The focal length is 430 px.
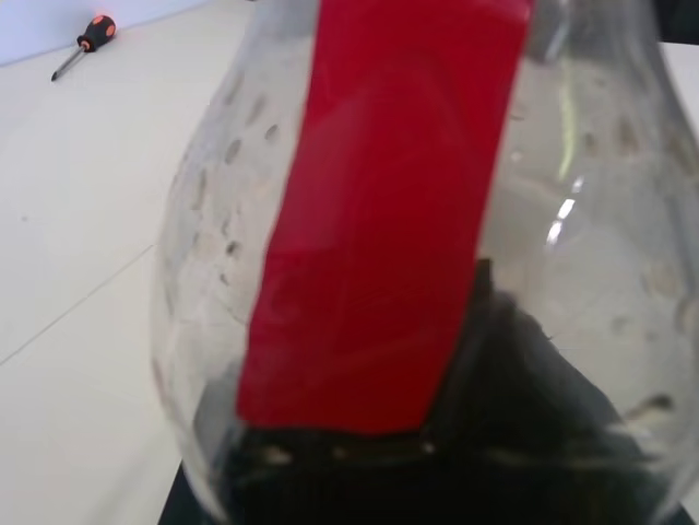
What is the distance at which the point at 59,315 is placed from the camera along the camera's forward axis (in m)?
0.239

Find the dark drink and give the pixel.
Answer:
(513, 436)

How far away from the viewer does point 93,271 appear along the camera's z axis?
0.264 m

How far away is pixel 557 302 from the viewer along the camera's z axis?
164 millimetres

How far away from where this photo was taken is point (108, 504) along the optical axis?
0.555ft

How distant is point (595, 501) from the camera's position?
82mm

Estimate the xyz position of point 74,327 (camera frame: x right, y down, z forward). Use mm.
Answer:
(-149, 34, 233)

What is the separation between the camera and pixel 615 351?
0.151 metres

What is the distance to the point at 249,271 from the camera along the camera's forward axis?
0.181 meters

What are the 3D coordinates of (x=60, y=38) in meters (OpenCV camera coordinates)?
(-0.384, -0.302, 0.570)

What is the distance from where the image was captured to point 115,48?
0.581 metres
